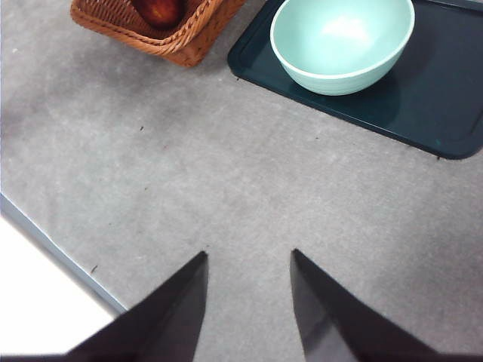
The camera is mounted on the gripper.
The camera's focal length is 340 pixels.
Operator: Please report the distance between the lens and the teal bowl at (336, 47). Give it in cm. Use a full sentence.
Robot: The teal bowl at (336, 47) lies at roughly 35.0 centimeters from the camera.
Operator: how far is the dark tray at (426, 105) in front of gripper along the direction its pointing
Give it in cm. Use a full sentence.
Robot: The approach depth from the fingertips to the dark tray at (426, 105) is about 20.3 centimeters.
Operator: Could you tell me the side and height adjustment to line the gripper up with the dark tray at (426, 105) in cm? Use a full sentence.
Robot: In the wrist camera view, aligning the jaws with the dark tray at (426, 105) takes a move of 15.8 centimeters to the right and 2.4 centimeters up.
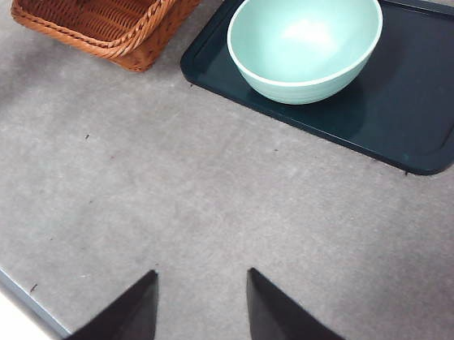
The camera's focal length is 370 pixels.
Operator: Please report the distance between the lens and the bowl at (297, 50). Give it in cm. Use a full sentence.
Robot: The bowl at (297, 50) lies at roughly 35.1 centimeters from the camera.
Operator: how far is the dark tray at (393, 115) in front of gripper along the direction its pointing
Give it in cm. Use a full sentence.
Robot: The approach depth from the fingertips to the dark tray at (393, 115) is about 20.3 centimeters.
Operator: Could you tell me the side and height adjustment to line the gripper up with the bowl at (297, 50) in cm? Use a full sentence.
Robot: In the wrist camera view, aligning the jaws with the bowl at (297, 50) takes a move of 9.2 centimeters to the right and 7.3 centimeters up.
